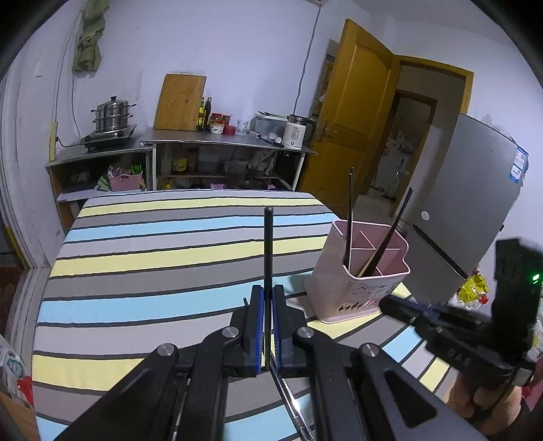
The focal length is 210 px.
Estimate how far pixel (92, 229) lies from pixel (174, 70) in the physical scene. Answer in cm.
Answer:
About 138.5 cm apart.
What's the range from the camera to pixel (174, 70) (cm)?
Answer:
Pixel (174, 70) sits about 102.1 cm away.
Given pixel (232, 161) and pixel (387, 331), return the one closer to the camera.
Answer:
Looks like pixel (387, 331).
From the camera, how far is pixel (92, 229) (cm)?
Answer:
Close to 34.5 cm.
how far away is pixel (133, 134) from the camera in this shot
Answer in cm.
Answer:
Around 111.0 cm.
